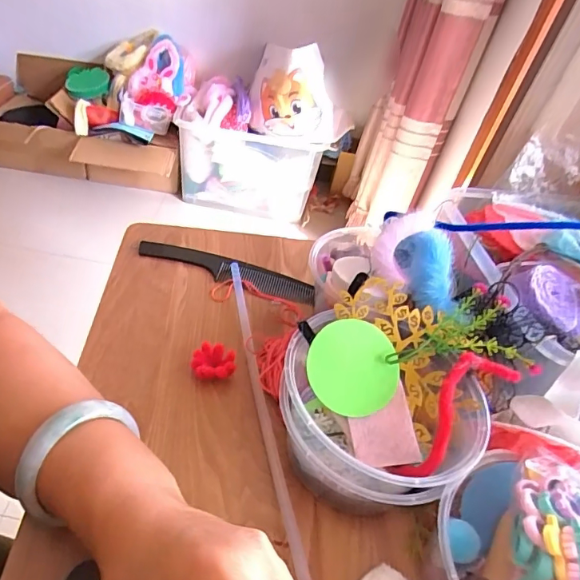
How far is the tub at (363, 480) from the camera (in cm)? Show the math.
Opposite edges: (281, 418), (489, 418)
Physical span ≈ 13.0 cm
Apparent span = 489 - 281 = 208 px
Focal length ≈ 460 px
Distance = focal length * physical span / apparent span = 460 * 13.0 / 208 = 28.8 cm
